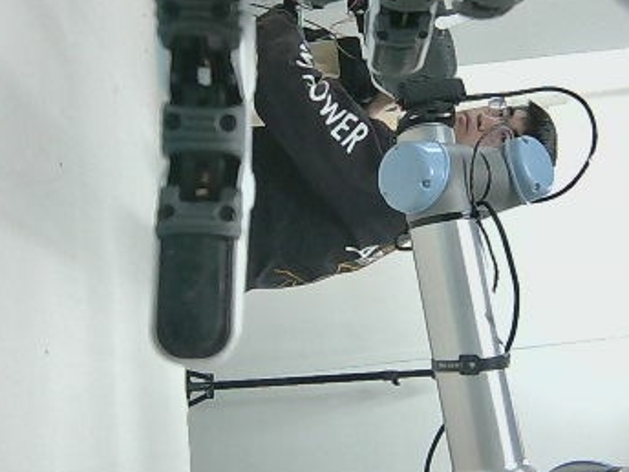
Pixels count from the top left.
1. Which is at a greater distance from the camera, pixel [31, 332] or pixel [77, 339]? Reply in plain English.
Pixel [77, 339] is the farther one.
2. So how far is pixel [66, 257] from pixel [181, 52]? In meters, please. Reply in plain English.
Around 0.534 meters.
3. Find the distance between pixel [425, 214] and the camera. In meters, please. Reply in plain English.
Estimated at 0.791 meters.
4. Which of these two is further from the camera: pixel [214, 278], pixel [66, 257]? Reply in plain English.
Pixel [66, 257] is further.
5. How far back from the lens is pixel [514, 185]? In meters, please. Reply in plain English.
0.805 meters or so.
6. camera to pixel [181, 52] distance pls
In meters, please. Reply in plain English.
Close to 0.165 meters.
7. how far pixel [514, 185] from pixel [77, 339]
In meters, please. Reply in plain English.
Just about 0.420 meters.
